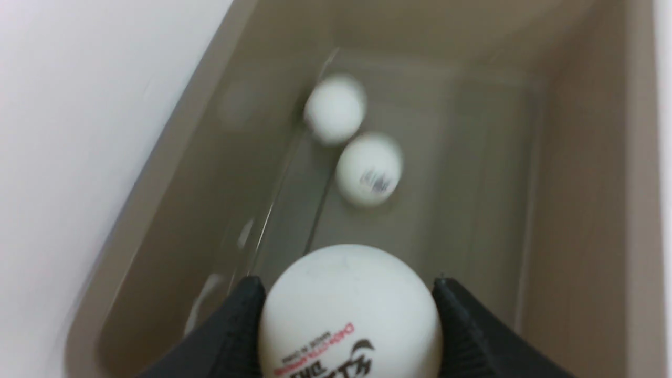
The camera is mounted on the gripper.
Check whether the distance from the camera to the spot at (484, 249) exceeds 20 cm. Yes.
Check whether the distance from the camera to the spot at (512, 77) exceeds 55 cm. No.
Check whether the distance from the camera to the spot at (345, 202) exceeds 50 cm. No.
Check whether the distance from the camera to the spot at (77, 198) exceeds 11 cm. Yes.
